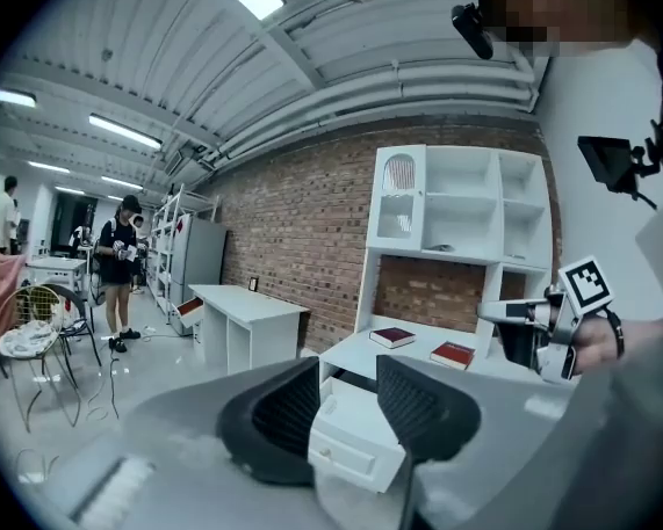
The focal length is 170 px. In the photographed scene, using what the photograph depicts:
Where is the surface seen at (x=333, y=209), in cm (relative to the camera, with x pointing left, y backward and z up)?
(-1.7, -145.3, 47.5)

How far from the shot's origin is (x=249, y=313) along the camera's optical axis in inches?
42.90

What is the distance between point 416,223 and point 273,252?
1.39 meters

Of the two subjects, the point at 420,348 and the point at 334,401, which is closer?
the point at 334,401

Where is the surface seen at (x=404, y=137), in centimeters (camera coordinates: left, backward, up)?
(-58.8, -119.0, 106.1)

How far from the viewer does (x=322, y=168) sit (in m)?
1.56

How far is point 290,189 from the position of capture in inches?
67.98

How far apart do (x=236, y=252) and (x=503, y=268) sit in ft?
8.38

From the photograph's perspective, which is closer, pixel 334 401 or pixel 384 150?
pixel 334 401

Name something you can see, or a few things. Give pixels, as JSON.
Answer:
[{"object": "drawer", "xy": [340, 444]}]

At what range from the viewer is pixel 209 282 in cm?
204.7

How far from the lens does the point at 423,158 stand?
0.82 meters

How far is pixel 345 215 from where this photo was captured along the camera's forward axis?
54.91 inches

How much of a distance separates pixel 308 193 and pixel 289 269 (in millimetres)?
752

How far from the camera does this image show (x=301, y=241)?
62.63 inches

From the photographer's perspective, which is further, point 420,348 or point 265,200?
point 265,200

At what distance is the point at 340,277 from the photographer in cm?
136.9

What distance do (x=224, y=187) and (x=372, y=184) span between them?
246.2 cm
